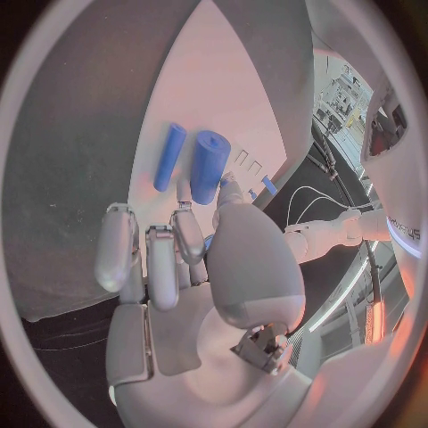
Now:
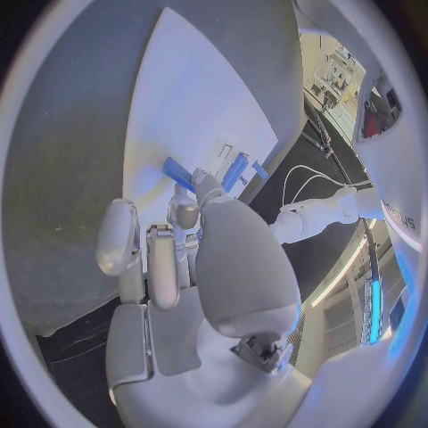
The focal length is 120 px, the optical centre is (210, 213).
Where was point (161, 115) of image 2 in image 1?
[187, 101]
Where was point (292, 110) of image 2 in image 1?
[303, 128]
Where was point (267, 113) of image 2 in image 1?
[281, 127]
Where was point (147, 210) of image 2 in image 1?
[155, 206]
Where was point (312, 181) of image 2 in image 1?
[317, 202]
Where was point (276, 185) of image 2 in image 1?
[282, 203]
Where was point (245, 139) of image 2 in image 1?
[259, 149]
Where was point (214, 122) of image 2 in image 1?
[234, 124]
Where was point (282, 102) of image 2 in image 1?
[294, 118]
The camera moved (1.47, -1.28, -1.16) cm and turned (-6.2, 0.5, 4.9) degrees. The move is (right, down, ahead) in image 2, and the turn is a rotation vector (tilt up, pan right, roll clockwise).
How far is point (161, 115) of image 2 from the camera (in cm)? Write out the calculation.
Match in image 1: (187, 101)
Lens distortion: too large to triangulate
Depth ~ 8.2 cm
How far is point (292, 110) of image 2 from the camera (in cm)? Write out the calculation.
Match in image 1: (303, 128)
Lens distortion: too large to triangulate
Depth ~ 24.3 cm
